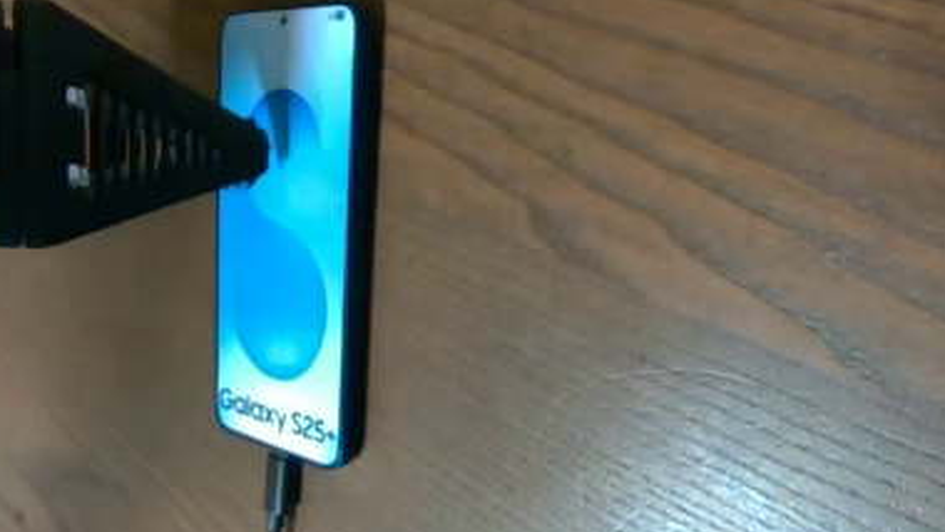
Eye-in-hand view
Could you tell me how long the phone is in the real world? I need it in mm. No need to be exact. Digits only. 154
